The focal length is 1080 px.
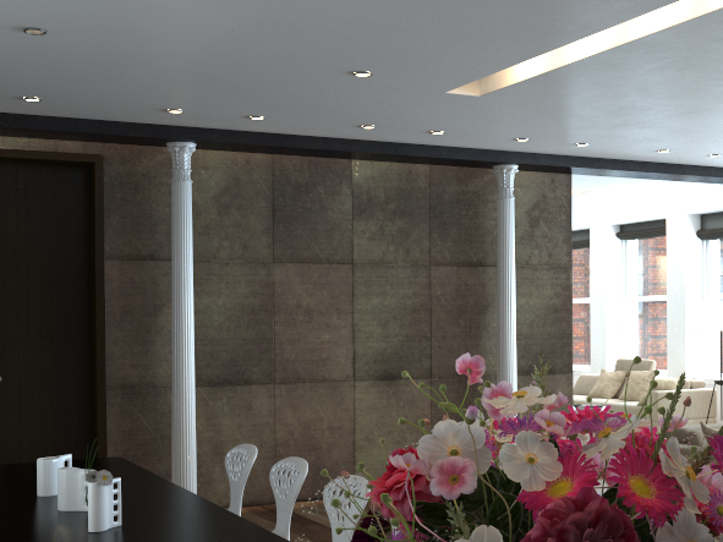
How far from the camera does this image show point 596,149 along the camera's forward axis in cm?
948

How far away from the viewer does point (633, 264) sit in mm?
16845

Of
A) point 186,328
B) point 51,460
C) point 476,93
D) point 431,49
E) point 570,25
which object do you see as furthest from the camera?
point 186,328

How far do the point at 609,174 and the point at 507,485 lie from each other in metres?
9.62

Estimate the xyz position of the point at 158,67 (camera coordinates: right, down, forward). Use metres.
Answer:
(-1.18, -1.18, 6.45)

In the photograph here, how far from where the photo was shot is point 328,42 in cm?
585

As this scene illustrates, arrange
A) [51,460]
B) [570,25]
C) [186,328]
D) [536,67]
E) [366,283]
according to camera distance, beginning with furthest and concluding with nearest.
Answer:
[366,283]
[186,328]
[536,67]
[570,25]
[51,460]

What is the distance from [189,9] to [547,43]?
191cm

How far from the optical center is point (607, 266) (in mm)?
16908

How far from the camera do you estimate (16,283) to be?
8427 millimetres

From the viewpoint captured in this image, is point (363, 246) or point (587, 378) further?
point (587, 378)

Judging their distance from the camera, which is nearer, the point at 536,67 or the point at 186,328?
the point at 536,67

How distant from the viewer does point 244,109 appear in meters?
7.69

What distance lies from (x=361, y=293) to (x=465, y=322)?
1.06 metres

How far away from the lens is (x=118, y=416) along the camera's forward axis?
8461mm

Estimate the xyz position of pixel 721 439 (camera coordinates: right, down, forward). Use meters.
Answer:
(0.33, 0.15, 0.97)

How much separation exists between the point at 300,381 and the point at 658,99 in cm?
372

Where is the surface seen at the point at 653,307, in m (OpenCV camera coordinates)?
(4.45, 0.56, 16.32)

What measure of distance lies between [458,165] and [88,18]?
4829mm

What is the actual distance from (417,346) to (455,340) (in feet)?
1.28

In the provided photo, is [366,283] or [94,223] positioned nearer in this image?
[94,223]

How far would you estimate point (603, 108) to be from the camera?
300 inches

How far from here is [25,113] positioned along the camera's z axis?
7.84 metres
